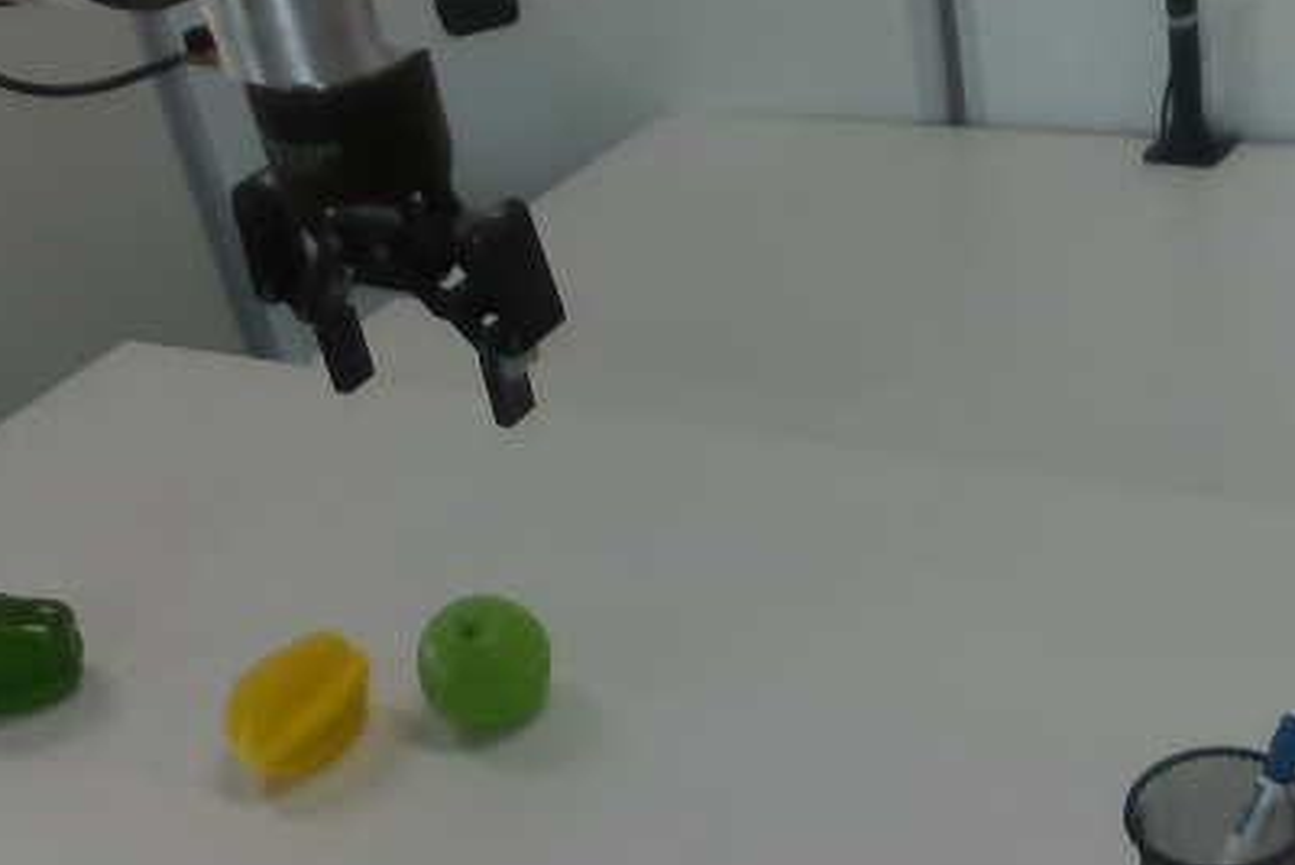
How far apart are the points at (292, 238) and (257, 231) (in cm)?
1.8
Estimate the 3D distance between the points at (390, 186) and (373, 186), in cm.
0.7
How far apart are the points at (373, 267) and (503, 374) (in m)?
0.07
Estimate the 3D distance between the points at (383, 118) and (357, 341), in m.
0.15
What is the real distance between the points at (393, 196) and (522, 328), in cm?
7.5
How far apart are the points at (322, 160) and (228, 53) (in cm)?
5.3
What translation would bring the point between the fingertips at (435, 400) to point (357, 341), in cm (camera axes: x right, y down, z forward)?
-3.8, -2.8, 1.0
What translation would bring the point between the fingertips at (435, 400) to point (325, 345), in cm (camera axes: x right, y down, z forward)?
-4.9, -2.5, -0.5
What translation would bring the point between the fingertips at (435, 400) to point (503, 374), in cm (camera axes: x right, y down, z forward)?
4.0, -0.8, -4.1
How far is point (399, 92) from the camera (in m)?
0.79
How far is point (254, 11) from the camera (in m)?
0.75
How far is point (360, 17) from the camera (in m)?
0.76
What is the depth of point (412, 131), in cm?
79.9
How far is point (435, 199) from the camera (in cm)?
81.8
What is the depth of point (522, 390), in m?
0.86
